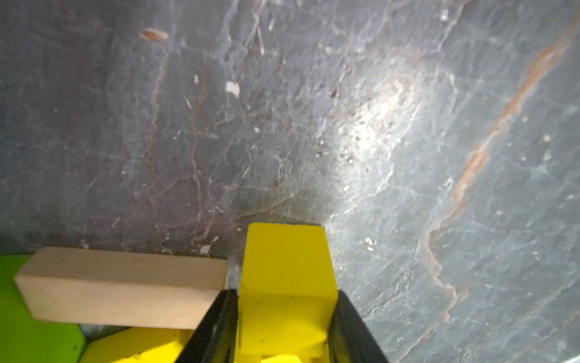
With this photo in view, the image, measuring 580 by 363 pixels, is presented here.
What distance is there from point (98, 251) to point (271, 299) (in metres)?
0.07

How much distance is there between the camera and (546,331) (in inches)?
5.79

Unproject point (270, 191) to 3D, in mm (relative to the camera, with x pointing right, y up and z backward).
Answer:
(-7, -3, -92)

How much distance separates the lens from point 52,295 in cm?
9.4

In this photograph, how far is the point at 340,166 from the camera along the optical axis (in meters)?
0.09

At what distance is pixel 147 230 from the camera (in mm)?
97

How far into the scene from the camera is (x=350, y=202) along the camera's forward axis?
0.10 m

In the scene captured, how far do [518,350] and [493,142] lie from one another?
0.13m

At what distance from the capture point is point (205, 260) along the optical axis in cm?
10.4

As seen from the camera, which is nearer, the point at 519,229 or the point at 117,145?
the point at 117,145

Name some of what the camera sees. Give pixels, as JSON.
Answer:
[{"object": "small bright yellow wooden block", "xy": [285, 256]}]

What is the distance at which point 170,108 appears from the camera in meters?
0.07

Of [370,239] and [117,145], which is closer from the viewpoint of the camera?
[117,145]

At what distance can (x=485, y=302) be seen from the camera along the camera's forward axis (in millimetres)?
132

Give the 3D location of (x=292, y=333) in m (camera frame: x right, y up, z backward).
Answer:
(0.001, -0.046, -0.088)

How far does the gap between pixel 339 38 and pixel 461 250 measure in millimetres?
96

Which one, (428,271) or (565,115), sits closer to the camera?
(565,115)
